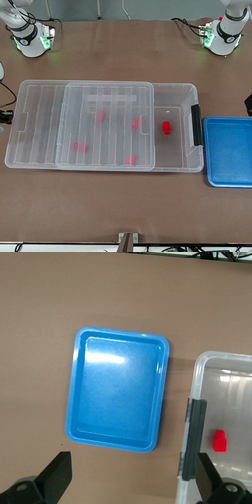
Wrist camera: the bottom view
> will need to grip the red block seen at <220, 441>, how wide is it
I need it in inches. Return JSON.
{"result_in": 1.5}
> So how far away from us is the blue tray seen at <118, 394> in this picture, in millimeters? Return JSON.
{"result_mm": 620}
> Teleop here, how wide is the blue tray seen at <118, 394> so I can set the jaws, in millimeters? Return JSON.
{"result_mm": 267}
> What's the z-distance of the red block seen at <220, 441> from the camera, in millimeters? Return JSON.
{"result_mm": 578}
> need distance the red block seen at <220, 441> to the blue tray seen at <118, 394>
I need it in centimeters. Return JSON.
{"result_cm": 31.6}
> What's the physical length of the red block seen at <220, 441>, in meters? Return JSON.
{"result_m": 0.061}
